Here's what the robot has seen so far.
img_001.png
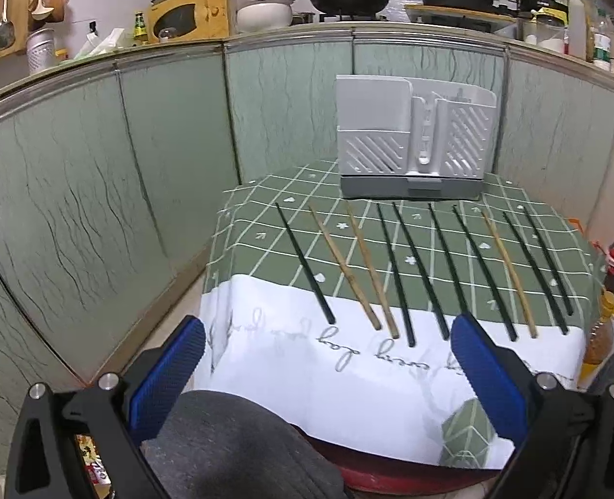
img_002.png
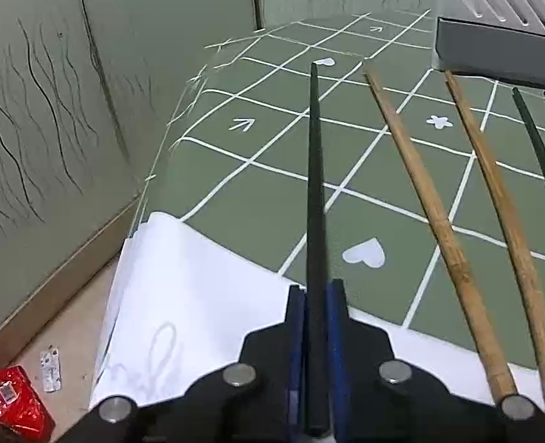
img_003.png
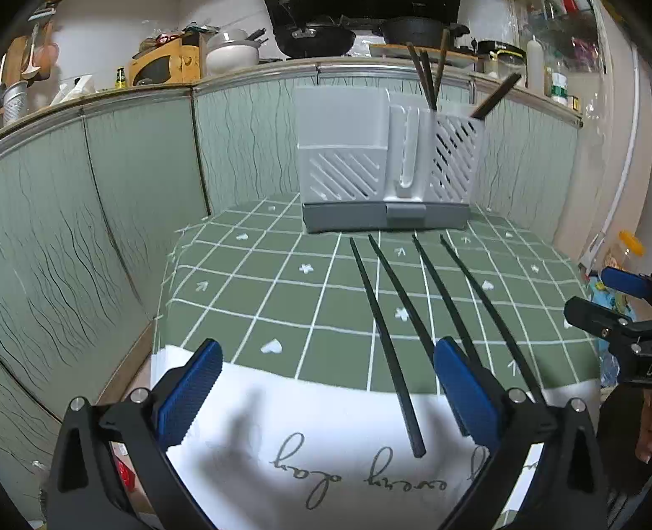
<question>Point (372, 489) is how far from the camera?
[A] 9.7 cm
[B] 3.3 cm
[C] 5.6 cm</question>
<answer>A</answer>
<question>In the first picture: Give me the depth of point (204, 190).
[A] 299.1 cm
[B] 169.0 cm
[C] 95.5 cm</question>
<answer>C</answer>
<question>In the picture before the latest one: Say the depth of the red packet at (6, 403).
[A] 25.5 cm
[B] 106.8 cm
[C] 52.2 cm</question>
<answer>C</answer>
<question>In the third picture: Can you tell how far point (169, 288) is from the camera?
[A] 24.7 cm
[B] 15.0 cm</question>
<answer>A</answer>
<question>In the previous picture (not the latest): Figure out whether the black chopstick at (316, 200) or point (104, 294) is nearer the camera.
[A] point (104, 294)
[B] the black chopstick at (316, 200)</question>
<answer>B</answer>
